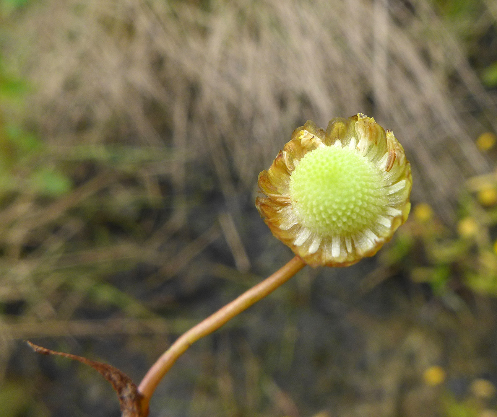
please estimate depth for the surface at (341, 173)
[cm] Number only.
4.3
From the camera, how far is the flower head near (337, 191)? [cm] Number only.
4.3
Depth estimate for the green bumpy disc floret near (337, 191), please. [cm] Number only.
4.3
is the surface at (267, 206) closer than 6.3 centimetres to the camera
yep
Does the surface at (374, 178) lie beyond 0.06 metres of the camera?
nope
